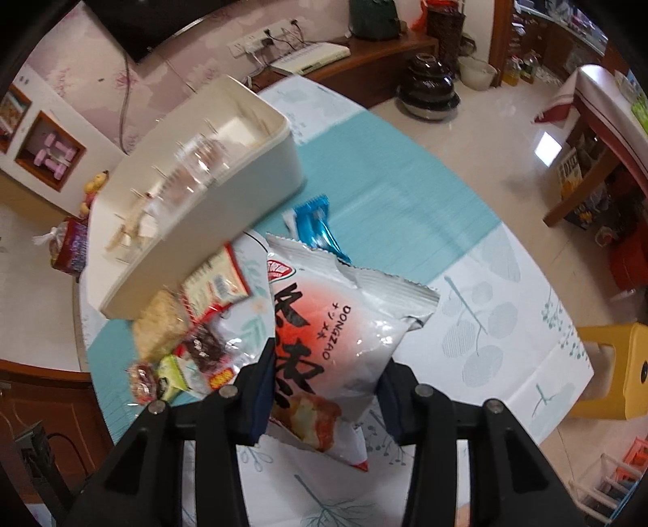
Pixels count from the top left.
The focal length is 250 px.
Report the depth value at the spot at 456,392. Use m. Digits only.

0.175

Report the depth value at the spot at 249,95. Use m. Digits only.

0.229

Report the depth value at the spot at 238,233. Use m. Digits only.

0.258

